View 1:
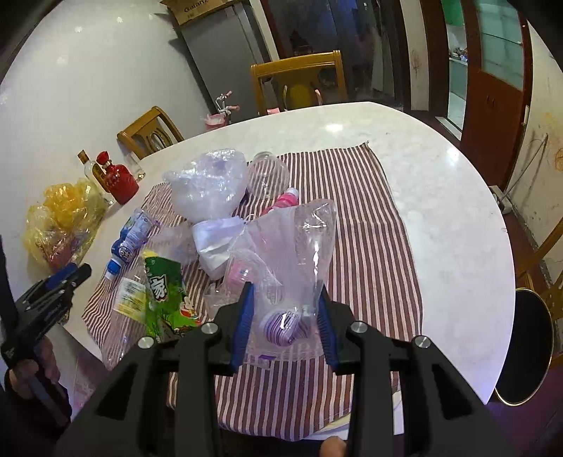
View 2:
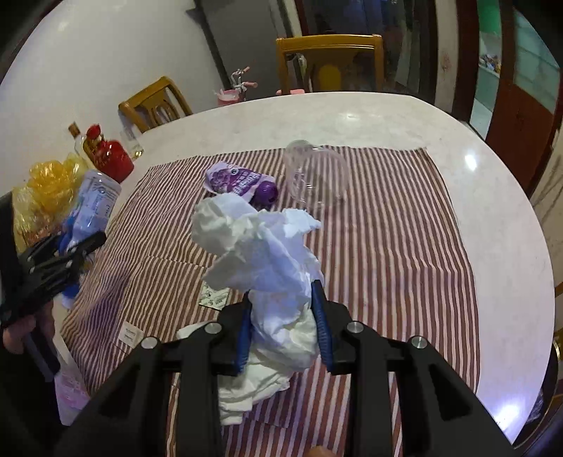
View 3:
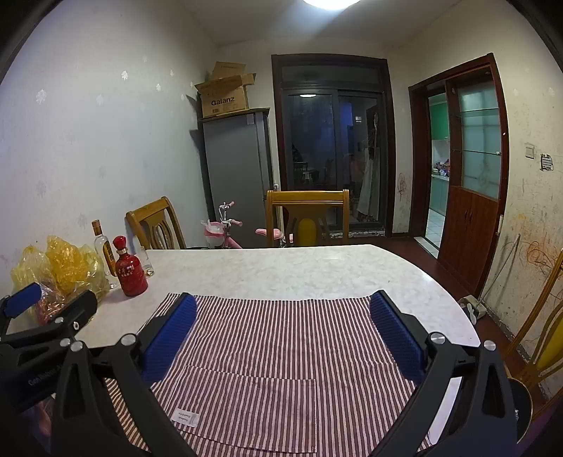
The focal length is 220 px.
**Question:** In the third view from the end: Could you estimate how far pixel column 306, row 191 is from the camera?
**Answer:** Approximately 36.0 cm.

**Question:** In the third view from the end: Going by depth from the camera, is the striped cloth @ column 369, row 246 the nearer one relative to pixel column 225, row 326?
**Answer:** No.

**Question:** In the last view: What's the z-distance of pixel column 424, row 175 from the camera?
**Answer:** Approximately 238.8 cm.

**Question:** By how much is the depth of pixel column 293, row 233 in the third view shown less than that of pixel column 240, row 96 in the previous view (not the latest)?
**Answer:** 18.5 cm.

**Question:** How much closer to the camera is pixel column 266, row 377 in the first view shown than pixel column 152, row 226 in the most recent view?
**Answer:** 88.4 cm.

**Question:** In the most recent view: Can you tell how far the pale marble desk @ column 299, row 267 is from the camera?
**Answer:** Approximately 69.7 cm.

